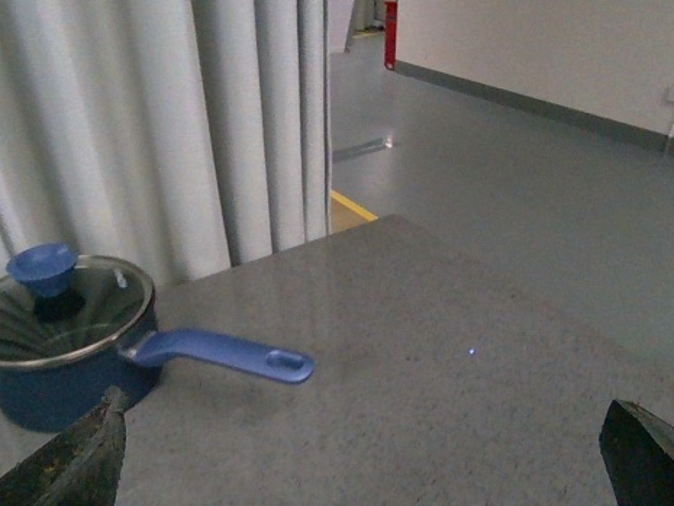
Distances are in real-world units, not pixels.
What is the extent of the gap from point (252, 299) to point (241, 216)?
0.341ft

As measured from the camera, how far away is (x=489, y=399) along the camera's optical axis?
512 millimetres

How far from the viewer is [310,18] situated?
23.74 inches

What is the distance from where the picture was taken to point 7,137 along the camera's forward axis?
1.688 feet

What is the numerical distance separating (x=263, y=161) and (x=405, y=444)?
1.153 feet

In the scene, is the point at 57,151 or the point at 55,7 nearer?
the point at 55,7

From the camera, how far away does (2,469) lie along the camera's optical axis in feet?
1.465

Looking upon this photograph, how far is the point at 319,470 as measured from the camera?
446 mm

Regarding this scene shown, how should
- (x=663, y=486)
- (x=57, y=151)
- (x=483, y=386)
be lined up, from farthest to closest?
(x=57, y=151) → (x=483, y=386) → (x=663, y=486)

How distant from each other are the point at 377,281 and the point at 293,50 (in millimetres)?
272

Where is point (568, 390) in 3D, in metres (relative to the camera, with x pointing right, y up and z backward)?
(0.208, -0.124, -0.521)

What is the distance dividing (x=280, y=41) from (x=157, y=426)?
0.393 meters

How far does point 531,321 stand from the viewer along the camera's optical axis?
61.3cm

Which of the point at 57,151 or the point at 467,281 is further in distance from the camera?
the point at 467,281

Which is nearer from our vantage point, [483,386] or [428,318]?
[483,386]

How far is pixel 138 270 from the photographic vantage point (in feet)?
1.816

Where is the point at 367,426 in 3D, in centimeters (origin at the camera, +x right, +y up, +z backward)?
(2.6, -14.8, -48.5)

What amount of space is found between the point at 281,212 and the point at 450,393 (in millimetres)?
314

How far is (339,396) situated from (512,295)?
0.253 m

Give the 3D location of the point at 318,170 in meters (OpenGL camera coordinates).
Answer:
(-0.023, 0.099, -0.705)

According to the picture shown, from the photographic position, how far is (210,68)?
59.6 centimetres

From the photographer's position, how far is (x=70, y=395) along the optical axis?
45.9cm

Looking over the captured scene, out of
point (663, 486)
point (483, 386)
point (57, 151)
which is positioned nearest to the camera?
point (663, 486)
